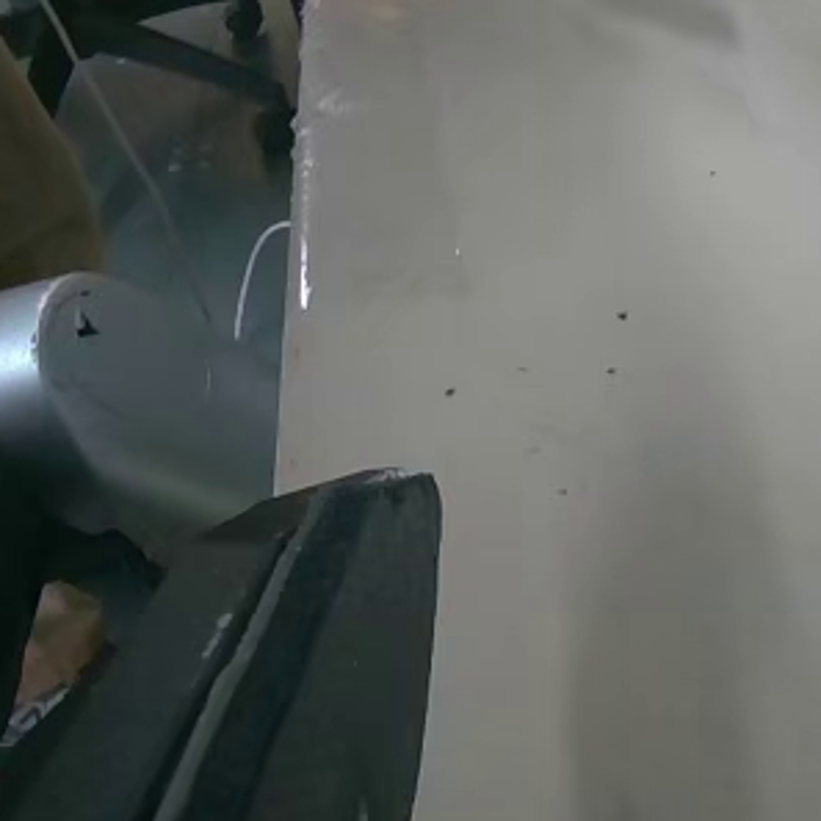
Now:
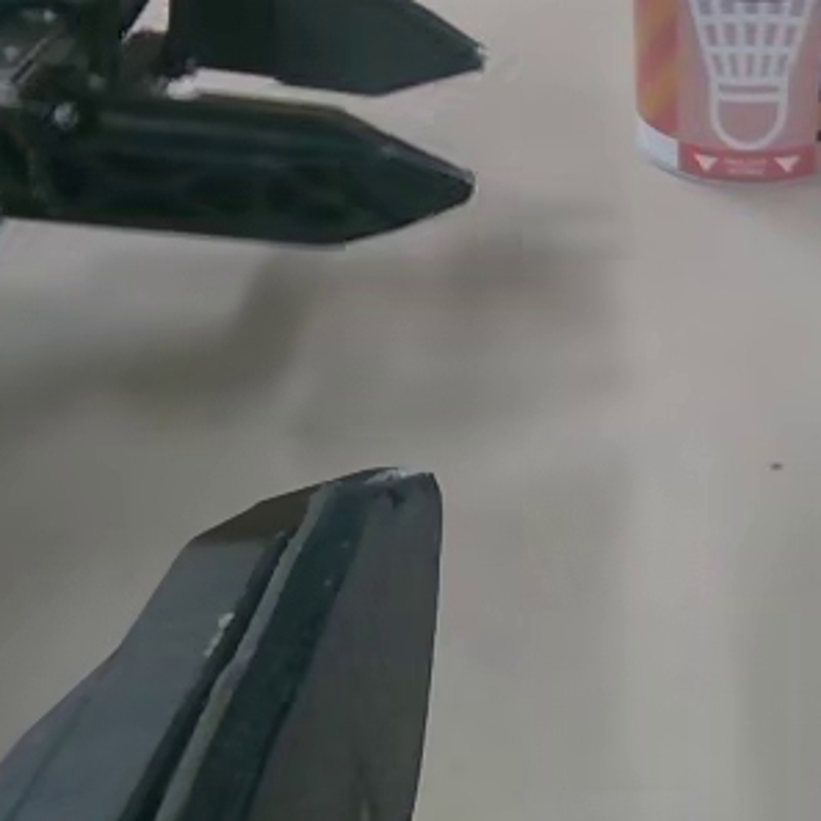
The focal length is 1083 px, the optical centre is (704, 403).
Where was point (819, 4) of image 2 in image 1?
out of view
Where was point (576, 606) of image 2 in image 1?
out of view
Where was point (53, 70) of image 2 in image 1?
out of view
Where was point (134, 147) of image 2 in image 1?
out of view
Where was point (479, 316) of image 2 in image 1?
out of view
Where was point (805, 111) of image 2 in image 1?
out of view
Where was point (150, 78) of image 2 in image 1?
out of view
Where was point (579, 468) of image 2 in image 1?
out of view
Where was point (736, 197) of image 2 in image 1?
out of view
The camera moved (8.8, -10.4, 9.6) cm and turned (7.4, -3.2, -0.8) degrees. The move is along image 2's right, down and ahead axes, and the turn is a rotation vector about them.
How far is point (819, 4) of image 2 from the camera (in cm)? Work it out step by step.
Same point in image 1: out of view, so can't triangulate
Depth by eye ≈ 27.9 cm
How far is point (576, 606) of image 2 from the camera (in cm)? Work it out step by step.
Same point in image 1: out of view, so can't triangulate
Depth by eye ≈ 18.0 cm
